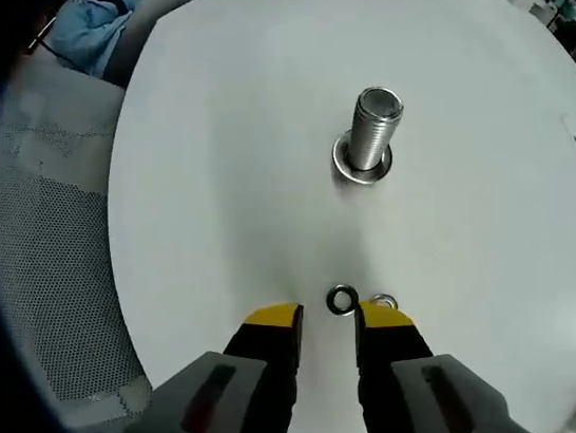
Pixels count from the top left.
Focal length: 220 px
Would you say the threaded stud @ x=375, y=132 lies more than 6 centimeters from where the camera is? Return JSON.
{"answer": true}
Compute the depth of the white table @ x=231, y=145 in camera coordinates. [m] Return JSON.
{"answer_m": 0.154}
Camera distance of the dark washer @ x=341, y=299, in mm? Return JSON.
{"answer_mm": 123}
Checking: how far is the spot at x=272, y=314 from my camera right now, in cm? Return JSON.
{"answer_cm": 9.8}
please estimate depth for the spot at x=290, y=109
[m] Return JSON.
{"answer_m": 0.151}
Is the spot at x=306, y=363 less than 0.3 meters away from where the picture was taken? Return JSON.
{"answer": true}
